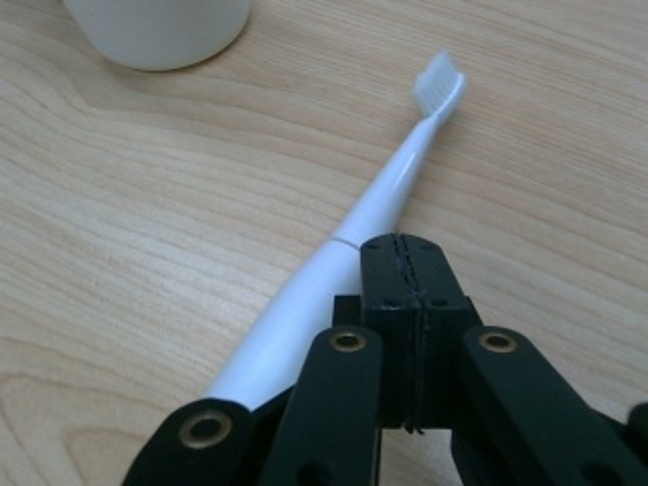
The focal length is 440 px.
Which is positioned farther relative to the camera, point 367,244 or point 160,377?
point 160,377

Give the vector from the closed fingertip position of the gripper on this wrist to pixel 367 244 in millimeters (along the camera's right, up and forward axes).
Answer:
(-8, 6, -12)

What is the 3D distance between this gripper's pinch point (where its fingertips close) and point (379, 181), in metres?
0.03

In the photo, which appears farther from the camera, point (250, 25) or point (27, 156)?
point (250, 25)

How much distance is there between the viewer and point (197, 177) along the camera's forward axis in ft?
0.52

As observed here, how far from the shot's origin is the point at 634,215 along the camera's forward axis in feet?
0.44

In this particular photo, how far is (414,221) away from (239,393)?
81 mm

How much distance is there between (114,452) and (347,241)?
0.08 metres

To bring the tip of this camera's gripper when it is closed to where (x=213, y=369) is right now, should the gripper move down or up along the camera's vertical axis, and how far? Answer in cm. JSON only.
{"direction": "down", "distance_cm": 2.8}

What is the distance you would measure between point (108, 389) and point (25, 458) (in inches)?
0.93

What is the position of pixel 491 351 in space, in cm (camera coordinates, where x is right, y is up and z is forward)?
(2.6, -1.7, 6.6)

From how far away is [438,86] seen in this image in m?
0.15

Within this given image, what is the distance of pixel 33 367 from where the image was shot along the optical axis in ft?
0.43

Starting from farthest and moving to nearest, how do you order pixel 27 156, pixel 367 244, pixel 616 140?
pixel 27 156
pixel 616 140
pixel 367 244

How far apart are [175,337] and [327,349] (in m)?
0.08

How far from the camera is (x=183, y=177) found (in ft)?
0.52

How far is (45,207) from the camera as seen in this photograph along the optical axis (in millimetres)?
158

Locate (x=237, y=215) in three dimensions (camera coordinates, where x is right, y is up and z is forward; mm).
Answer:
(-28, 9, 149)

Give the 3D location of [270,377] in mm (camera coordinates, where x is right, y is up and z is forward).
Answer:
(-10, -27, 88)

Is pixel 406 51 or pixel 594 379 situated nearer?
pixel 594 379

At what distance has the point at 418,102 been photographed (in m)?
0.15

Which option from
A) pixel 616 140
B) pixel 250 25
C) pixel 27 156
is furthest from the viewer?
pixel 250 25

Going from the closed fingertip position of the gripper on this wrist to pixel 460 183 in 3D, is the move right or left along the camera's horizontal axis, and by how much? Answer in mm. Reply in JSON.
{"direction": "right", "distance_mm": 28}

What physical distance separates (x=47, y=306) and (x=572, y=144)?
0.590 feet

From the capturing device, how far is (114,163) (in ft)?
0.54

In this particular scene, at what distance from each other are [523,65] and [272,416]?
169 mm

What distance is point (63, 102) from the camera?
185 millimetres
